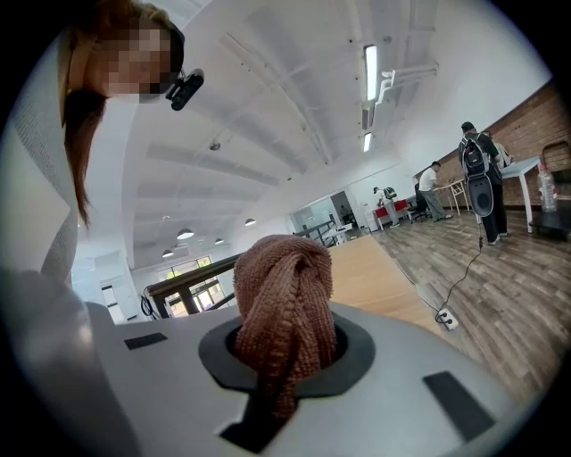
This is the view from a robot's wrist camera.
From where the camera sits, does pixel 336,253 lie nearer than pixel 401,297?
no
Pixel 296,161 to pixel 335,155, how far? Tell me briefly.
6.2 feet or so.
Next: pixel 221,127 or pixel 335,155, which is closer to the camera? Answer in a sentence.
It's pixel 221,127.
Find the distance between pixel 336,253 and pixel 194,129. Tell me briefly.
Close to 11.8 feet.
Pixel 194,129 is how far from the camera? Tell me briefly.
Roughly 7.1 feet.
